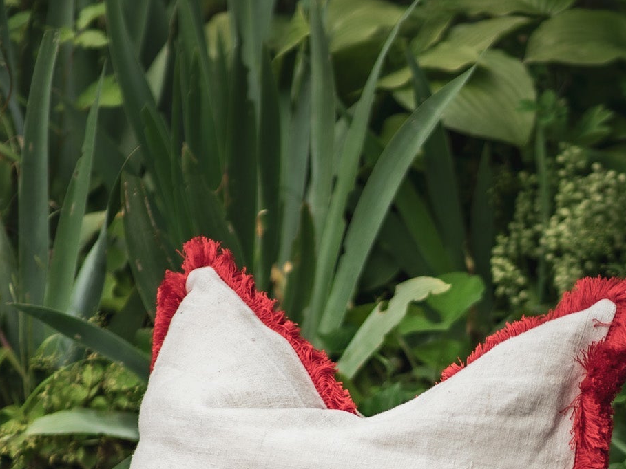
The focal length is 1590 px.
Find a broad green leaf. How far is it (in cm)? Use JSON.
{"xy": [383, 198], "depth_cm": 161.1}
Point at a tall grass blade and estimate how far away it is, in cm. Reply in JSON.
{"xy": [347, 179], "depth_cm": 159.3}
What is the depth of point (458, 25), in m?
1.86
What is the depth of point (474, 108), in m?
1.75
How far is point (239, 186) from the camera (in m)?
1.62
